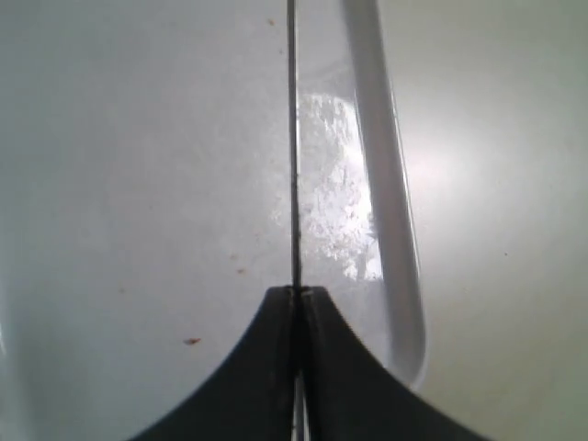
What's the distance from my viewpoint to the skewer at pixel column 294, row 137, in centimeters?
Approx. 18.9 cm

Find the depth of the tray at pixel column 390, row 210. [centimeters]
Approx. 22.8 cm

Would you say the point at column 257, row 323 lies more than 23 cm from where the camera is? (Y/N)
N

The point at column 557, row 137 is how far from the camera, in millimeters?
Approx. 440 mm

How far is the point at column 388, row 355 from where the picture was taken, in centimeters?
Approx. 22.4 cm

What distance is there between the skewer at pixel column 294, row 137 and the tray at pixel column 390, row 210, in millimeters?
Approx. 70 mm

